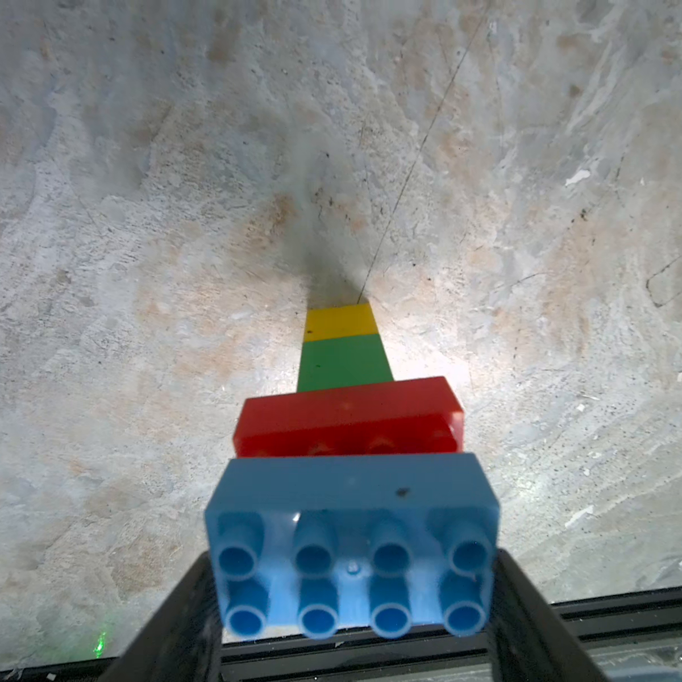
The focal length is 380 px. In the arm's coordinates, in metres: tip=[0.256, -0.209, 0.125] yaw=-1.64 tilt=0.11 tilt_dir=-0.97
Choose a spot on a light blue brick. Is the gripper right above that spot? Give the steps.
Light blue brick: pixel (353, 514)
Where the gripper would land: (355, 565)
Error right in the image: about -0.001 m
Error up in the image: about 0.022 m
Image right, in the arm's axes = (cos(yaw), sin(yaw)) = (cos(-1.64), sin(-1.64)) = (-0.069, -0.998)
Image up, in the arm's axes = (-sin(yaw), cos(yaw)) = (0.998, -0.069)
Move = error right * image right + error up * image up = -0.001 * (-0.069, -0.998) + 0.022 * (0.998, -0.069) = (0.022, -0.001) m
Goal = tip + move = (0.256, -0.209) + (0.022, -0.001) = (0.278, -0.210) m
Distance to move = sqrt(0.022^2 + (-0.001)^2) = 0.022 m
Lined up (within 0.02 m)? 0.022 >= 0.02, so no
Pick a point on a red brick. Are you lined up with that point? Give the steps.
Red brick: pixel (347, 416)
Where the gripper would land: (355, 565)
Error right in the image: about 0.000 m
Error up in the image: about 0.025 m
Image right, in the arm's axes = (cos(yaw), sin(yaw)) = (cos(-1.64), sin(-1.64)) = (-0.069, -0.998)
Image up, in the arm's axes = (-sin(yaw), cos(yaw)) = (0.998, -0.069)
Move = error right * image right + error up * image up = 0.000 * (-0.069, -0.998) + 0.025 * (0.998, -0.069) = (0.025, -0.002) m
Goal = tip + move = (0.256, -0.209) + (0.025, -0.002) = (0.281, -0.211) m
Distance to move = sqrt(0.025^2 + (-0.002)^2) = 0.025 m
Lined up (within 0.02 m)? 0.025 >= 0.02, so no
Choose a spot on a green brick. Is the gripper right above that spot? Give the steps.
Green brick: pixel (343, 363)
Where the gripper would land: (355, 565)
Error right in the image: about 0.001 m
Error up in the image: about 0.022 m
Image right, in the arm's axes = (cos(yaw), sin(yaw)) = (cos(-1.64), sin(-1.64)) = (-0.069, -0.998)
Image up, in the arm's axes = (-sin(yaw), cos(yaw)) = (0.998, -0.069)
Move = error right * image right + error up * image up = 0.001 * (-0.069, -0.998) + 0.022 * (0.998, -0.069) = (0.022, -0.003) m
Goal = tip + move = (0.256, -0.209) + (0.022, -0.003) = (0.278, -0.212) m
Distance to move = sqrt(0.022^2 + (-0.003)^2) = 0.022 m
Lined up (within 0.02 m)? 0.022 >= 0.02, so no
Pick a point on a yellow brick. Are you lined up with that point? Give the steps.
Yellow brick: pixel (341, 323)
Where the gripper would land: (355, 565)
Error right in the image: about 0.002 m
Error up in the image: about 0.026 m
Image right, in the arm's axes = (cos(yaw), sin(yaw)) = (cos(-1.64), sin(-1.64)) = (-0.069, -0.998)
Image up, in the arm's axes = (-sin(yaw), cos(yaw)) = (0.998, -0.069)
Move = error right * image right + error up * image up = 0.002 * (-0.069, -0.998) + 0.026 * (0.998, -0.069) = (0.026, -0.004) m
Goal = tip + move = (0.256, -0.209) + (0.026, -0.004) = (0.282, -0.213) m
Distance to move = sqrt(0.026^2 + (-0.004)^2) = 0.026 m
Lined up (within 0.02 m)? 0.026 >= 0.02, so no
